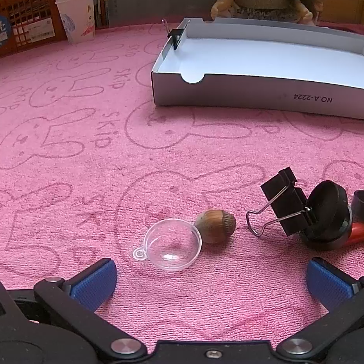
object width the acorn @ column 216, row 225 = 2 cm
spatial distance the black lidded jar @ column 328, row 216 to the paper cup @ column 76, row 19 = 52 cm
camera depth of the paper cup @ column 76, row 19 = 42 cm
